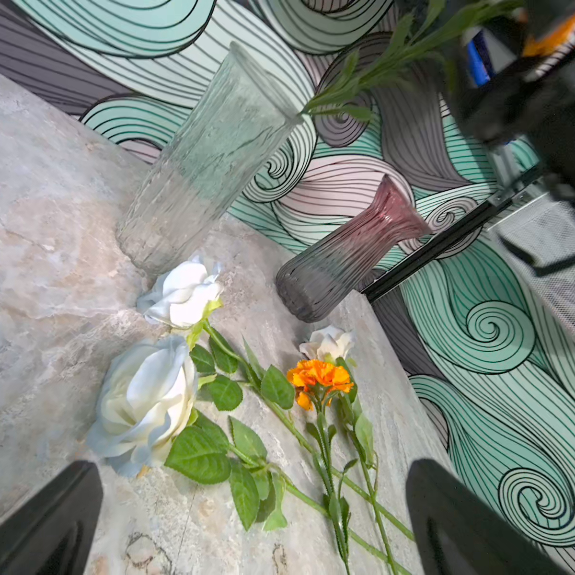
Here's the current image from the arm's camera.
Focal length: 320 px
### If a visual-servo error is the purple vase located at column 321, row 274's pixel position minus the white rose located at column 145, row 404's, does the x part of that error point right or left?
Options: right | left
right

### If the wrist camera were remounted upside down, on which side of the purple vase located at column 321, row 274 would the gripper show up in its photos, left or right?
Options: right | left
right

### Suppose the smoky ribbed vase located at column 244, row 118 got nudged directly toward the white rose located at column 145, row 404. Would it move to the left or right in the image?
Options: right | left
left

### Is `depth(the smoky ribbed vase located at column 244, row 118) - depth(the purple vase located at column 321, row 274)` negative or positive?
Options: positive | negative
negative

